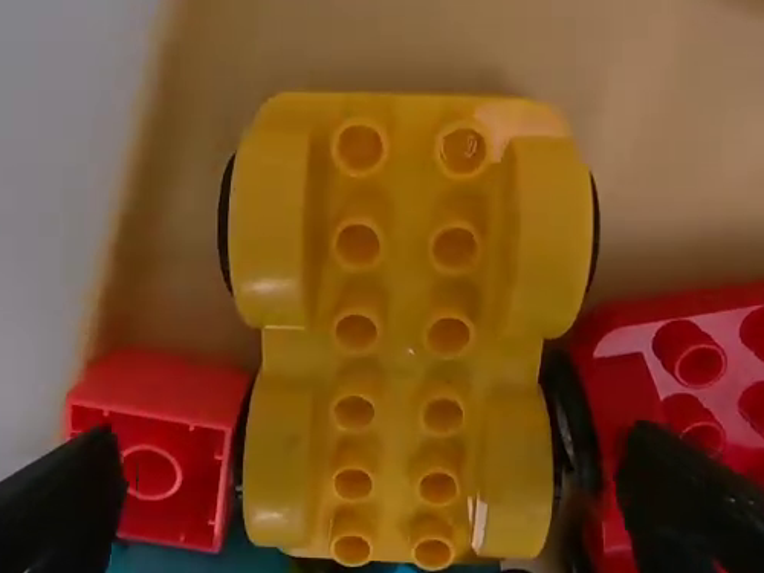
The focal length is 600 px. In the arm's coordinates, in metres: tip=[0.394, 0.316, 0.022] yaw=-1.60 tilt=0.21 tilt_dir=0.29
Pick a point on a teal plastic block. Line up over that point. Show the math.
Teal plastic block: at (193, 572)
Going straight down, the gripper lands at: (376, 417)
Error right in the picture ≈ -0.037 m
Error up in the picture ≈ -0.036 m
Picture right, in the arm's axes = (cos(yaw), sin(yaw)) = (cos(-1.60), sin(-1.60)) = (-0.029, -1.000)
Picture up, in the arm's axes = (-sin(yaw), cos(yaw)) = (1.000, -0.029)
Move = error right × picture right + error up × picture up = -0.037 × (-0.029, -1.000) + (-0.036) × (1.000, -0.029) = (-0.035, 0.038) m
Goal = tip + move = (0.394, 0.316) + (-0.035, 0.038) = (0.359, 0.354) m
Distance to move = √((-0.035)² + 0.038²) = 0.052 m
Lined up before the move (within 0.02 m)? 0.052 ≥ 0.02, so no
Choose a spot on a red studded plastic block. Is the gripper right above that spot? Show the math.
Red studded plastic block: at (738, 398)
Going straight down, the gripper lands at: (376, 417)
Error right in the picture ≈ 0.069 m
Error up in the picture ≈ 0.000 m
Picture right, in the arm's axes = (cos(yaw), sin(yaw)) = (cos(-1.60), sin(-1.60)) = (-0.029, -1.000)
Picture up, in the arm's axes = (-sin(yaw), cos(yaw)) = (1.000, -0.029)
Move = error right × picture right + error up × picture up = 0.069 × (-0.029, -1.000) + 0.000 × (1.000, -0.029) = (-0.002, -0.069) m
Goal = tip + move = (0.394, 0.316) + (-0.002, -0.069) = (0.392, 0.247) m
Distance to move = √((-0.002)² + (-0.069)²) = 0.069 m
Lined up (within 0.02 m)? 0.069 ≥ 0.02, so no
